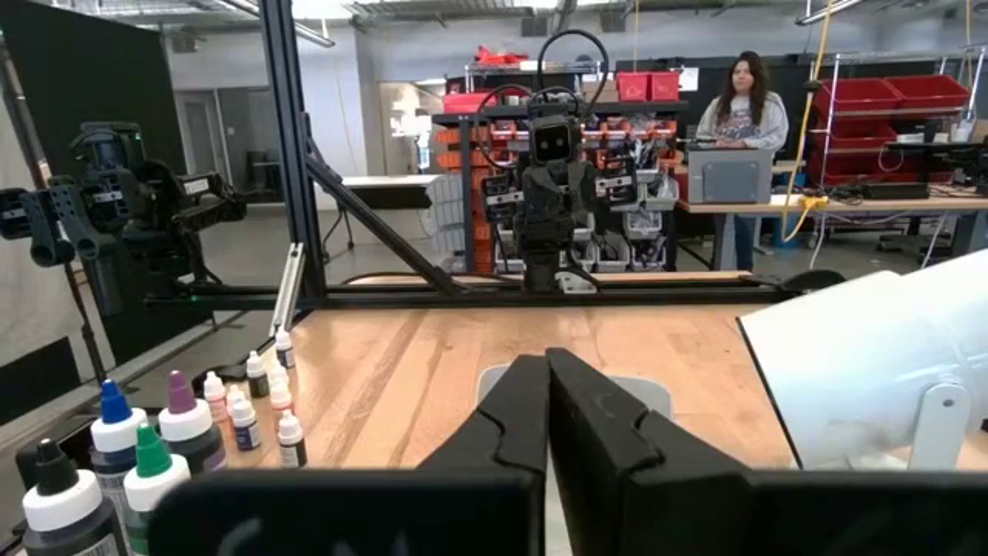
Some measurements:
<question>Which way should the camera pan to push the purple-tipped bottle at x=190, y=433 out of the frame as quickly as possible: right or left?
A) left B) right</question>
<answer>B</answer>
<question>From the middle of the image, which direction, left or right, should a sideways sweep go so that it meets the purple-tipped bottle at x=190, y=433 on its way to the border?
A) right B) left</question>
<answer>B</answer>
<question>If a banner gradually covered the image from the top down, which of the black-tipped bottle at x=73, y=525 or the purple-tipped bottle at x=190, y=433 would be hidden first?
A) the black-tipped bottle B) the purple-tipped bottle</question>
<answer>B</answer>
